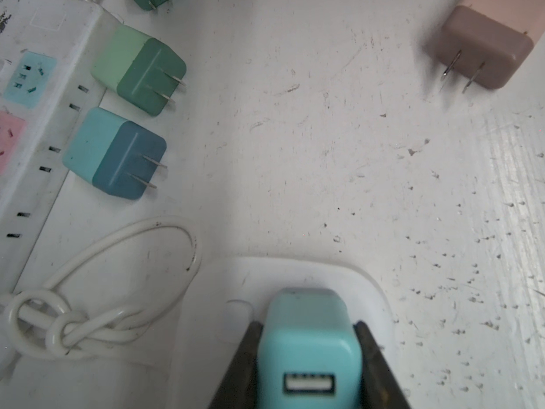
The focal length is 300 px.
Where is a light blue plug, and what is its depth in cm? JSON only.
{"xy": [310, 350], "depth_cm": 7.3}
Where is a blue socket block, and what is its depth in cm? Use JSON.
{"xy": [111, 150], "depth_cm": 17.4}
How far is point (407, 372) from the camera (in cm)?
14.0
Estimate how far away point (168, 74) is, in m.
0.195
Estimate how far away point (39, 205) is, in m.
0.196
